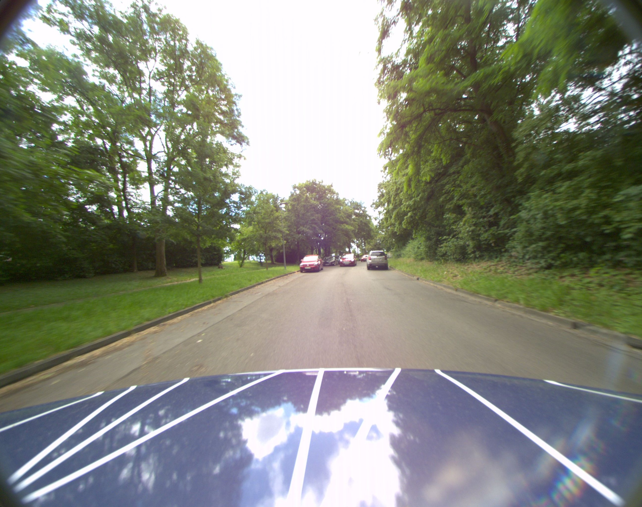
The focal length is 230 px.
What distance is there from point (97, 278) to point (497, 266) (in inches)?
858

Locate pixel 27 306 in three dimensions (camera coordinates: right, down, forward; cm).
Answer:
(-1102, 189, 841)

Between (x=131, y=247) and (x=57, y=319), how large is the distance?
14.2 meters

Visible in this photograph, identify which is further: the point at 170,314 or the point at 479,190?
the point at 479,190

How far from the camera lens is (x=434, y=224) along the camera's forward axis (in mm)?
15638

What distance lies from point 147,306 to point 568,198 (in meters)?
11.4

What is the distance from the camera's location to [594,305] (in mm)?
4525

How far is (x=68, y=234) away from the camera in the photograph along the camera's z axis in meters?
12.9

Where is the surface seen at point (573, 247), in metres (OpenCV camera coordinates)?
(6.69, -0.23, 6.01)

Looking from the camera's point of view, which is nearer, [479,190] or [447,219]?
[479,190]

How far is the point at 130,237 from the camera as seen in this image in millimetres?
16002

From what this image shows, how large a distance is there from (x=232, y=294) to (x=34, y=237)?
9962mm

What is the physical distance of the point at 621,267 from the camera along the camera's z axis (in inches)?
208

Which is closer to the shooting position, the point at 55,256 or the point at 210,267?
the point at 55,256

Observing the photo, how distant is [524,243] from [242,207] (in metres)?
11.1

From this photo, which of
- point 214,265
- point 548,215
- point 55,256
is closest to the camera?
point 548,215

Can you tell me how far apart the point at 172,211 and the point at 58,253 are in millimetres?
8365

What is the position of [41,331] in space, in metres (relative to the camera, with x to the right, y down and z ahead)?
(-5.97, 1.60, 4.80)

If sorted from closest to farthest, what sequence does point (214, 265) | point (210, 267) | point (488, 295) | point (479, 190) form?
point (488, 295) → point (479, 190) → point (210, 267) → point (214, 265)

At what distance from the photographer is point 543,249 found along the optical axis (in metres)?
6.61

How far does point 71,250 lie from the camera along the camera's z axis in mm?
12849

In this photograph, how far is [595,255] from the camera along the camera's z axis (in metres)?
5.70

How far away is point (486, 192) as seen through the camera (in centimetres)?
935
